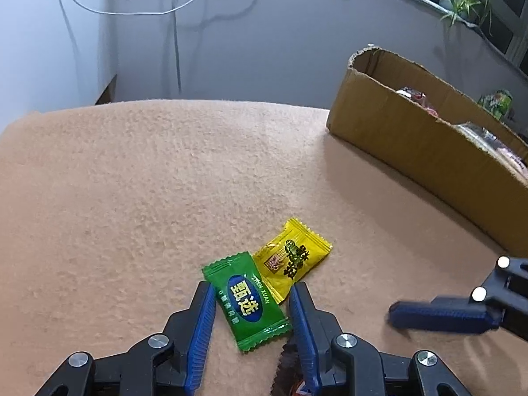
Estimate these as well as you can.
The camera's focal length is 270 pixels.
the cardboard box located at [369, 126] is the destination; in depth from the camera, the yellow packet located at [285, 260] goes farther
Carrying the yellow packet located at [285, 260] to the cardboard box located at [369, 126] means a horizontal move to the right in the frame.
toward the cardboard box located at [369, 126], the camera-relative depth direction for the green packet located at [254, 316]: farther
Considering only the image's vertical axis, the way the cardboard box located at [369, 126] lies from the green packet located at [254, 316] is up.
Vertical direction in the photo, the cardboard box located at [369, 126] to the yellow packet located at [285, 260]: down.
The horizontal direction the green packet located at [254, 316] must move in the image to reach the cardboard box located at [369, 126] is right.
